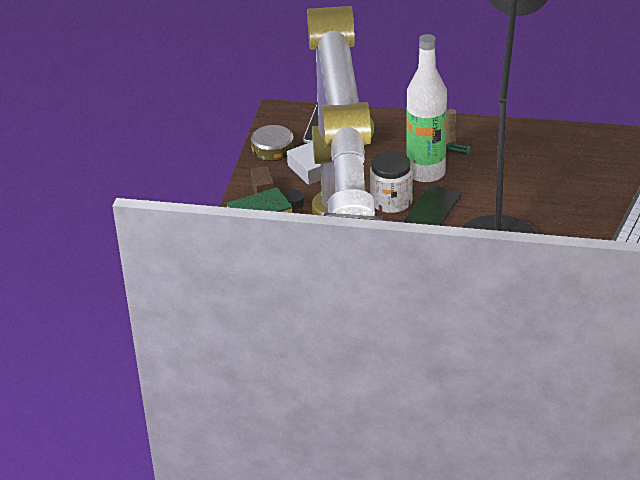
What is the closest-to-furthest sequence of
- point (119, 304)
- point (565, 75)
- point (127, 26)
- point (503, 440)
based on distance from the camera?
point (503, 440) → point (119, 304) → point (565, 75) → point (127, 26)

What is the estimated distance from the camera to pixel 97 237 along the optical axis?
4323mm

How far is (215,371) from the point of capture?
7.878 ft

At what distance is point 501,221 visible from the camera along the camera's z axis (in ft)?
8.741

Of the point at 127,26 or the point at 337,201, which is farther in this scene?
the point at 127,26

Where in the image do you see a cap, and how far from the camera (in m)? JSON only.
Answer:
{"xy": [295, 198], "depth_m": 2.826}

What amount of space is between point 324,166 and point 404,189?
0.168m

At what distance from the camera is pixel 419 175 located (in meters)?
2.878

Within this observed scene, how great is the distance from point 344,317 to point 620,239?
673 mm

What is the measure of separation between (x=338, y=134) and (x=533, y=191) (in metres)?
0.587

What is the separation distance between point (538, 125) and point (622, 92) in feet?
6.221

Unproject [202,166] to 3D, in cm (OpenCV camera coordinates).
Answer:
(-36.5, -22.8, 458.3)

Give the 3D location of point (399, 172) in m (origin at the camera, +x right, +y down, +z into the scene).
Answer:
(0.148, -0.126, 2.752)

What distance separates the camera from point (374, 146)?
9.793 feet

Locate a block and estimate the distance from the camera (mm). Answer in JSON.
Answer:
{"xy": [261, 179], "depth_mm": 2841}

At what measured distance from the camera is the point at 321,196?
9.190ft

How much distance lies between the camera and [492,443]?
2.386m

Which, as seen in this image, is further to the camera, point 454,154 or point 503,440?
point 454,154

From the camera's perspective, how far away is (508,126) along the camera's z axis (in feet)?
9.919
